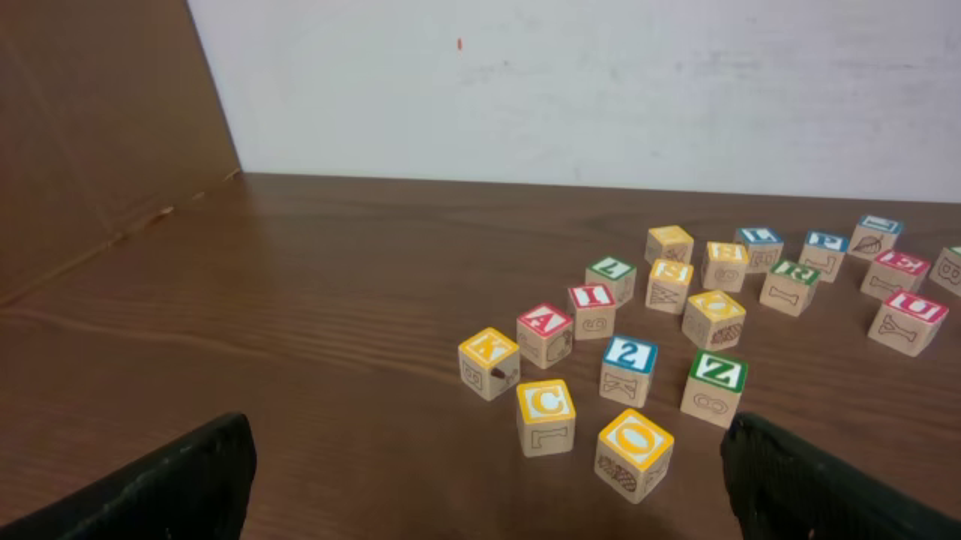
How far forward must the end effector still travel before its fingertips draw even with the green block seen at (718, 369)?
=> 166 mm
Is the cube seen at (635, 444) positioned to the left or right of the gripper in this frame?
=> right
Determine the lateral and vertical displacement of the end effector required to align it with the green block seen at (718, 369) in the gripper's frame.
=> 142 mm to the right, 111 mm down
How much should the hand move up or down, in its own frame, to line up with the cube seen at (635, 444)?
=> 120 mm down
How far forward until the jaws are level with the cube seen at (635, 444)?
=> 116 mm
